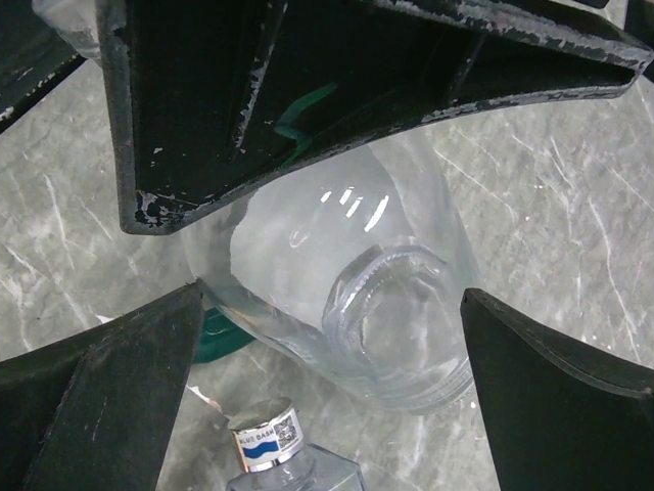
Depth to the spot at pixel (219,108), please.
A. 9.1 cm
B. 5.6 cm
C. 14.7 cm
A

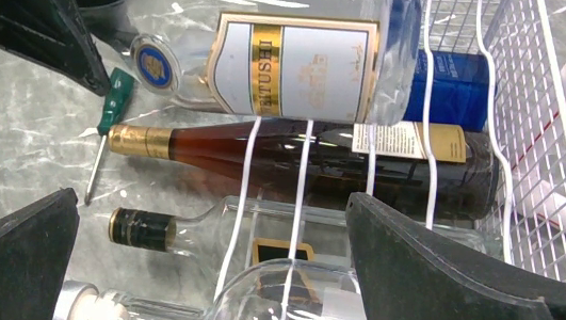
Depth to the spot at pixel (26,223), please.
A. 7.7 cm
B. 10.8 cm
B

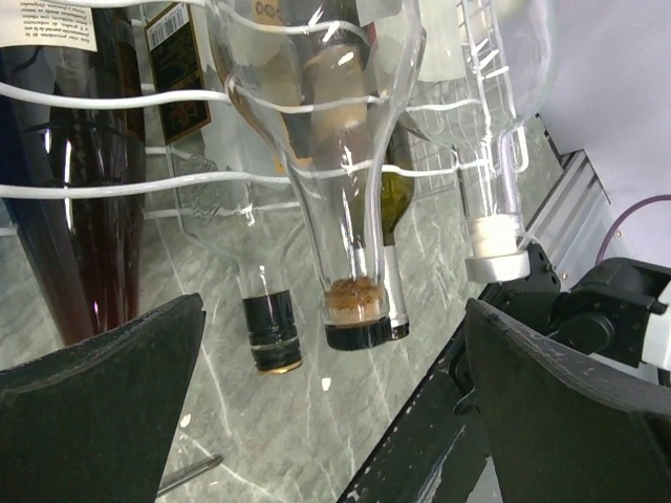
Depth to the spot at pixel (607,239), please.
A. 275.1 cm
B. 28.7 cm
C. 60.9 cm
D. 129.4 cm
C

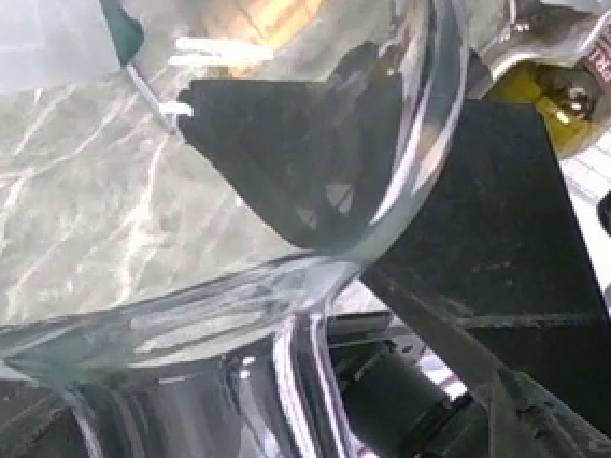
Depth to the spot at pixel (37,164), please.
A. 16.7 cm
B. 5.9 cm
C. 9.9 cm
C

